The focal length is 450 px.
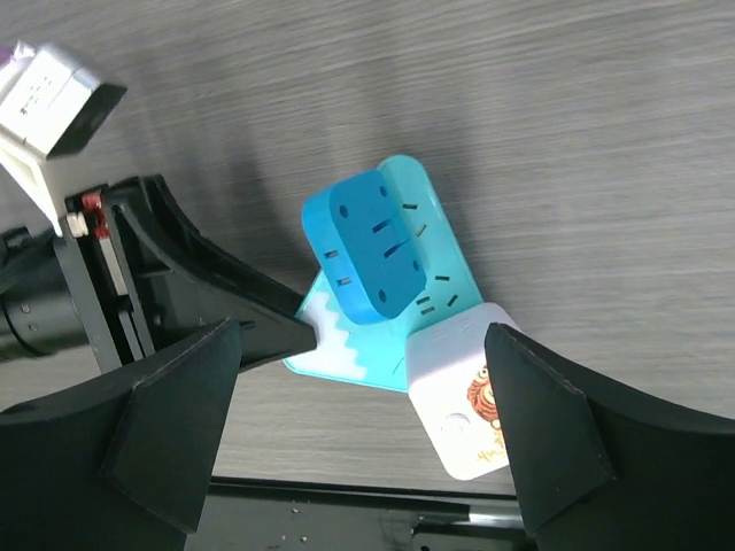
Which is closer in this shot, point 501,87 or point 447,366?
point 447,366

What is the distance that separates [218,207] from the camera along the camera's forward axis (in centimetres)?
29.3

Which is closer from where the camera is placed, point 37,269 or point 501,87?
point 37,269

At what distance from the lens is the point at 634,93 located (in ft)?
0.72

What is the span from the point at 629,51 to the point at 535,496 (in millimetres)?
215

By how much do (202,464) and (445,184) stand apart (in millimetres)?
192

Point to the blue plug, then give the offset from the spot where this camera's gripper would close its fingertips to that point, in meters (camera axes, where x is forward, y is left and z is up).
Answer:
[374,253], offset (0.050, -0.005, 0.028)

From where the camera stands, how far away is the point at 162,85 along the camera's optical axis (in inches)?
10.95

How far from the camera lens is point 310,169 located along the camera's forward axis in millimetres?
271

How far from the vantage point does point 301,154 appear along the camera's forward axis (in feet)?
0.89

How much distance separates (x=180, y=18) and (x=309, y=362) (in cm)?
21.5

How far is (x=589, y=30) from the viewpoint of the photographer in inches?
8.55

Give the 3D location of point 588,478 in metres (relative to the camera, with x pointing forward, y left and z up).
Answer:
(0.078, -0.039, -0.036)

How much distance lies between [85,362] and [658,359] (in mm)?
414

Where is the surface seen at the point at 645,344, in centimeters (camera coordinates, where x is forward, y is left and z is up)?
(25.4, -15.8, -4.0)

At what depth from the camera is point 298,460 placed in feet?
1.12

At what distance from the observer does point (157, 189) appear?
0.24 m
